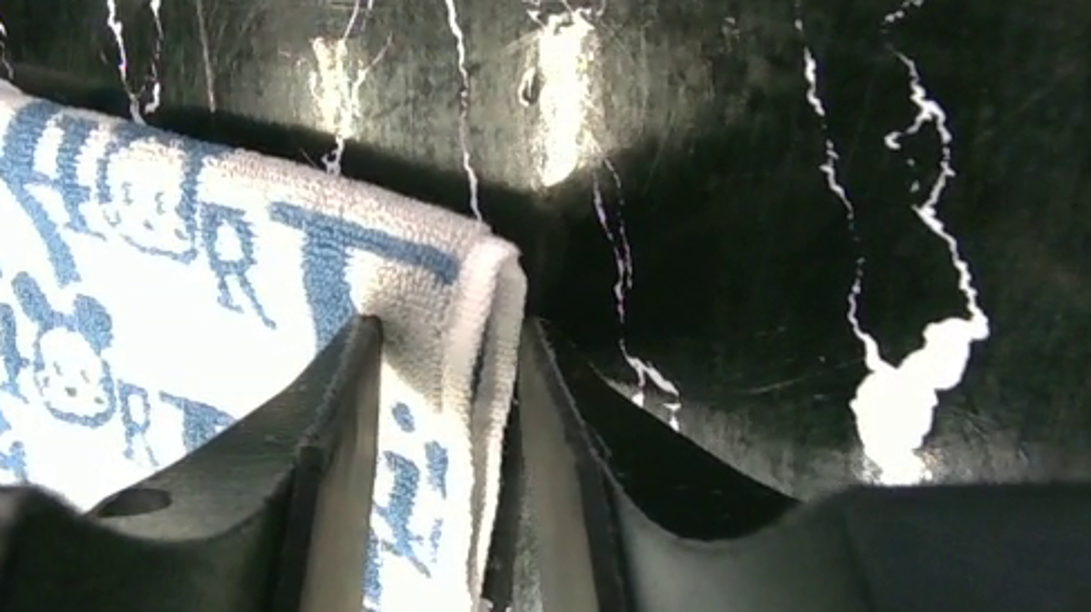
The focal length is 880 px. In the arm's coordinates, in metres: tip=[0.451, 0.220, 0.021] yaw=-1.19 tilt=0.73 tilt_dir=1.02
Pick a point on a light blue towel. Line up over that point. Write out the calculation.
Light blue towel: at (14, 288)
Where the gripper would land: (448, 339)
Error right in the image ~ -0.113 m
Error up in the image ~ -0.010 m (measured in the arm's xy plane; from this camera angle, the point appears above the landing spot)
Image right, in the arm's axes = (cos(yaw), sin(yaw)) = (cos(-1.19), sin(-1.19)) = (0.372, -0.928)
Image up, in the arm's axes = (-sin(yaw), cos(yaw)) = (0.928, 0.372)
Move = error right * image right + error up * image up = -0.113 * (0.372, -0.928) + (-0.010) * (0.928, 0.372) = (-0.051, 0.101) m
Goal = tip + move = (0.451, 0.220) + (-0.051, 0.101) = (0.400, 0.321) m
Distance to move = sqrt((-0.051)**2 + 0.101**2) = 0.113 m
Lined up already (within 0.02 m)? 0.113 >= 0.02, so no
